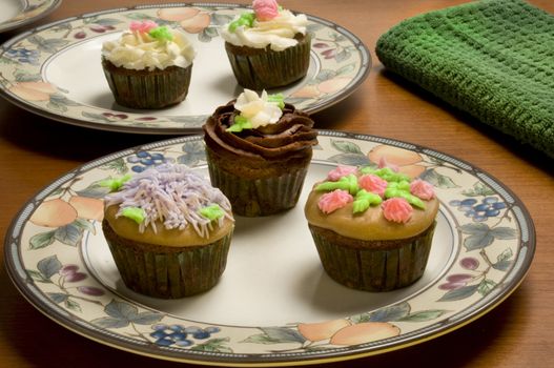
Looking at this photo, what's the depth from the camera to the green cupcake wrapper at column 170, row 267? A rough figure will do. Approximately 88 cm.
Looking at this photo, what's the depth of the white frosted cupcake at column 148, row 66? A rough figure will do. Approximately 111 cm.
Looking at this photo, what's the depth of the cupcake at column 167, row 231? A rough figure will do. Approximately 87 cm.
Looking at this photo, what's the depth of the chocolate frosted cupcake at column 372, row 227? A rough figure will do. Approximately 87 cm.
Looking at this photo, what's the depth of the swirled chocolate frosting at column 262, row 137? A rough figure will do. Approximately 97 cm.
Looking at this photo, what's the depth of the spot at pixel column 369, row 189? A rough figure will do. Approximately 89 cm.
